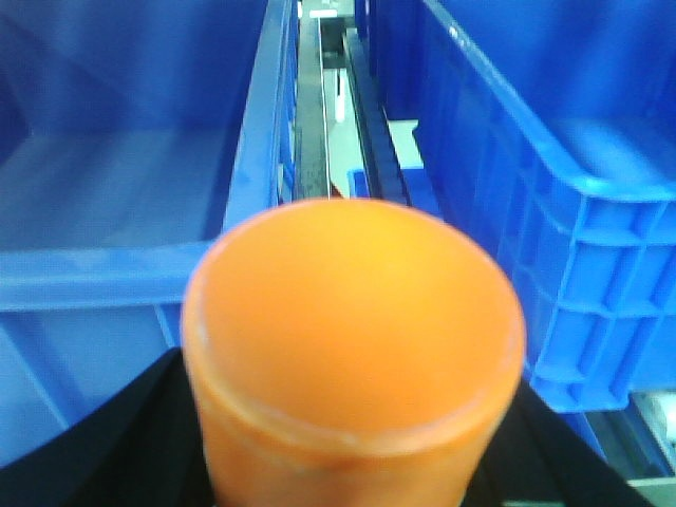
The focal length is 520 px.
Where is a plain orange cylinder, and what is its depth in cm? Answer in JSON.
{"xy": [355, 318], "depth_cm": 7.4}
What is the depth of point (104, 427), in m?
0.076
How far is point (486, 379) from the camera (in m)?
0.068
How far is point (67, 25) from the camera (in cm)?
55.0
